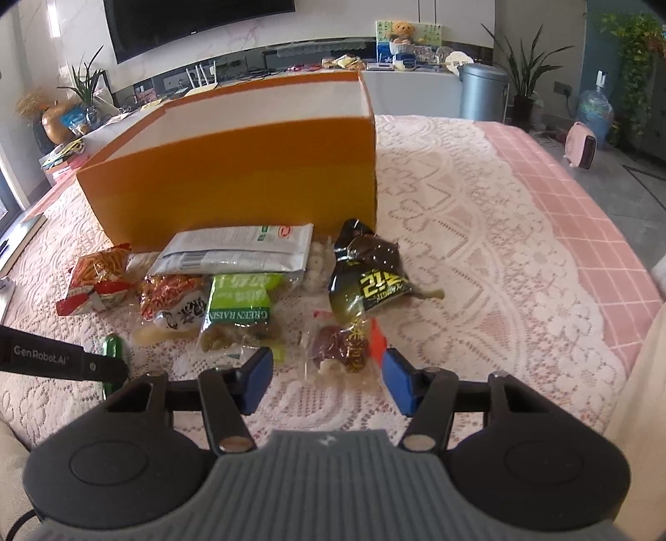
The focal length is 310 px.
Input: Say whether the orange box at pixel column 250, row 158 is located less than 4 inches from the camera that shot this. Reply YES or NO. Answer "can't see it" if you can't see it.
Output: NO
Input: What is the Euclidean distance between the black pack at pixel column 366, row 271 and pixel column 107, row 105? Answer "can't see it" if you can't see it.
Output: 95.6 inches
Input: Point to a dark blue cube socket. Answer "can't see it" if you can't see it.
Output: can't see it
